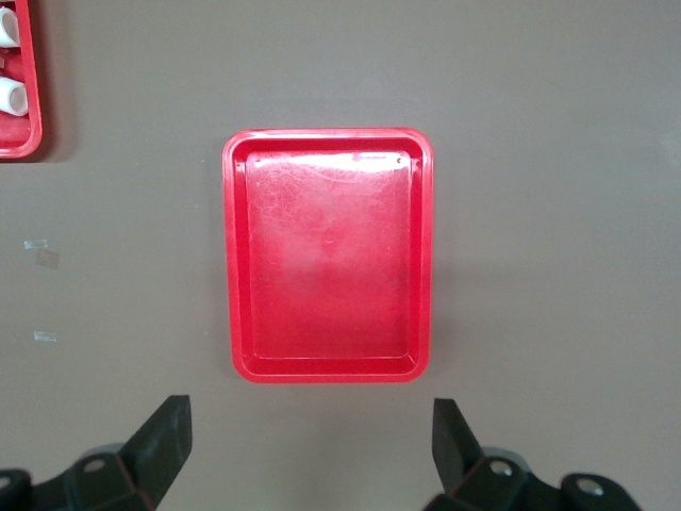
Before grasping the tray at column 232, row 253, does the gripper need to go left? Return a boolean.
True
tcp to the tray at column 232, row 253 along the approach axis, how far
About 37cm.
